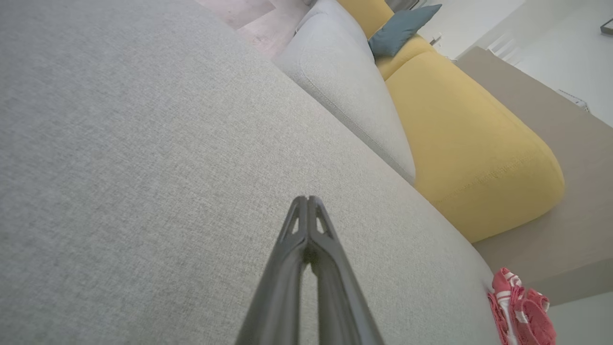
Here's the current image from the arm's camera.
Determine whether the blue-grey pillow at x=399, y=29 is positioned farther from the camera than the surface at x=442, y=23. Return JSON.
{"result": false}

Determine whether the surface at x=389, y=82 is positioned farther from the camera than the surface at x=349, y=167. Return JSON.
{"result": true}

Determine whether the surface at x=70, y=46 is positioned farther from the camera than the surface at x=161, y=64. Return JSON.
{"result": false}

How far away from the viewer does the surface at x=235, y=225 sit? I need it in centimetres. Return JSON.
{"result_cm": 18.0}

What's the distance to the surface at x=169, y=164 from the camera position? I need it in centimetres. Return JSON.
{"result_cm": 17.1}

How far do you reckon the blue-grey pillow at x=399, y=29 is from the surface at x=442, y=23? I need it in centimetres. Return JSON.
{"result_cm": 82.5}

